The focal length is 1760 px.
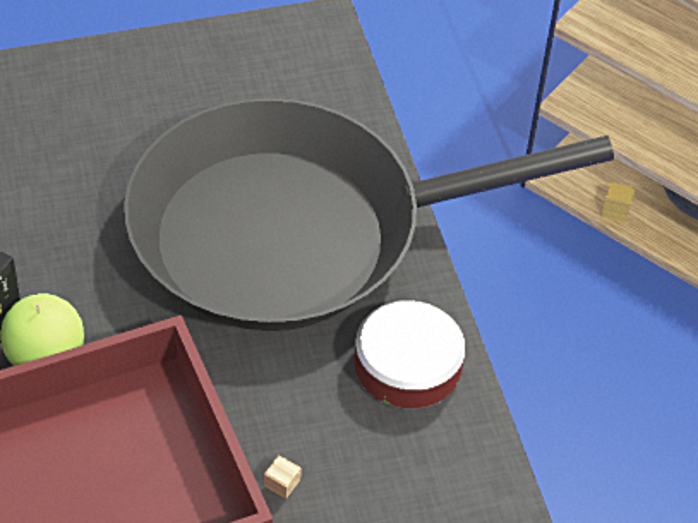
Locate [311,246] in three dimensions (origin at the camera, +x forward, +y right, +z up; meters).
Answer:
(1.468, -0.032, 0.013)

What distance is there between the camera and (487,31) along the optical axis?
2940 millimetres

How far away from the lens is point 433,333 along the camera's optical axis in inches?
54.30

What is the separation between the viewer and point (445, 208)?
8.844 ft

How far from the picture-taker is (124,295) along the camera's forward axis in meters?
1.431

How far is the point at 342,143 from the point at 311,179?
0.041 m

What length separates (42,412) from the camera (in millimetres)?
1354

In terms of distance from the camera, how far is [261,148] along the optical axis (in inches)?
60.15

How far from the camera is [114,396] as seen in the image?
1.366 m

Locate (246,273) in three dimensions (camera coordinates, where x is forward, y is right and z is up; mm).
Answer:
(1447, -85, -10)

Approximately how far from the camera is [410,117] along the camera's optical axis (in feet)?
9.221

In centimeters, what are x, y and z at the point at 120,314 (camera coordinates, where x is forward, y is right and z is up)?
(141.9, -18.5, -4.3)

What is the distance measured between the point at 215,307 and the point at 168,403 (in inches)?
3.90

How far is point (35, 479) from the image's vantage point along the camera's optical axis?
51.83 inches
